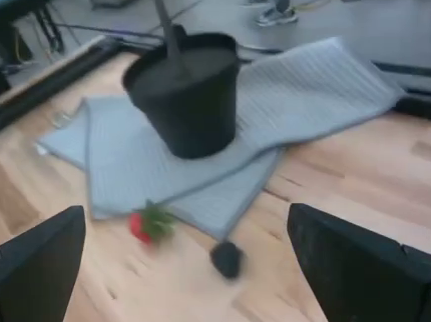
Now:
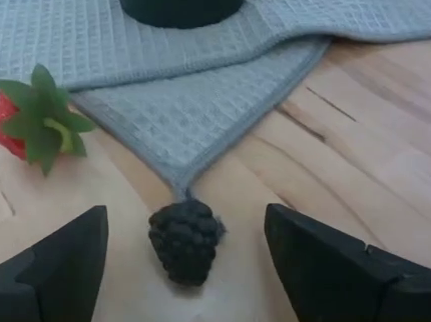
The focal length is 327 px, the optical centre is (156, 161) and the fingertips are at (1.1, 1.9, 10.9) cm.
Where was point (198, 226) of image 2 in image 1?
[229, 252]
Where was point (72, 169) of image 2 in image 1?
[169, 243]
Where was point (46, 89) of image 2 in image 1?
[152, 208]
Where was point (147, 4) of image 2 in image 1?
[185, 148]
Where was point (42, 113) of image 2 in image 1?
[152, 219]
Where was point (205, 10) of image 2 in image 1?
[215, 143]
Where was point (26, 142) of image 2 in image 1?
[149, 234]
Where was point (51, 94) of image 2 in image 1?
[155, 210]
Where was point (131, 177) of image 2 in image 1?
[197, 240]
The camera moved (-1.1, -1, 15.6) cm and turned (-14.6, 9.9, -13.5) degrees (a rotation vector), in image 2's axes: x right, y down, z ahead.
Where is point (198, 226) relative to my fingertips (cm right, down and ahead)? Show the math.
Match in image 1: (229, 252)
Lens distortion: small
With the camera's turn undone = (229, 252) rotated by (14.6, -9.9, 13.5) degrees = (158, 173)
Parallax in y = 173 - 226 = -53 px
Pixels from centre = 173 - 161 = 12 px
Depth = (focal length × move down - pixels from centre × move ahead) / parallax = (327 × (-1) - 12 × 15.6) / (-53) = (-327 - 187.2) / (-53) = -514.2 / (-53) = 9.7 cm
Right of the camera = (x - centre x) × depth / focal length = (198 - 156) × 9.7 / 327 = 1.2 cm
Down from the camera = (y - centre y) × depth / focal length = (226 - 161) × 9.7 / 327 = 1.9 cm
From the fingertips = (right, down, depth) - fingertips = (1.2, 1.9, 9.7) - (1.1, 1.9, 10.9) = (0.1, 0.0, -1.2) cm
Would the fingertips close on that exact spot? yes
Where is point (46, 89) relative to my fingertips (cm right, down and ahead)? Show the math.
Match in image 1: (152, 208)
Lens distortion: small
With the camera's turn undone = (152, 208) rotated by (14.6, -9.9, 13.5) degrees = (94, 116)
Parallax in x = 94 - 46 = 48 px
Pixels from centre = 94 - 156 = -62 px
Depth = (focal length × move right - pixels from centre × move ahead) / parallax = (327 × (-1.1) - (-62) × 15.6) / 48 = (-359.7 - (-967.2)) / 48 = 607.5 / 48 = 12.7 cm
Right of the camera = (x - centre x) × depth / focal length = (46 - 156) × 12.7 / 327 = -4.3 cm
Down from the camera = (y - centre y) × depth / focal length = (89 - 161) × 12.7 / 327 = -2.8 cm
From the fingertips = (right, down, depth) - fingertips = (-4.3, -2.8, 12.7) - (1.1, 1.9, 10.9) = (-5.4, -4.7, 1.8) cm
Would the fingertips close on that exact spot? no
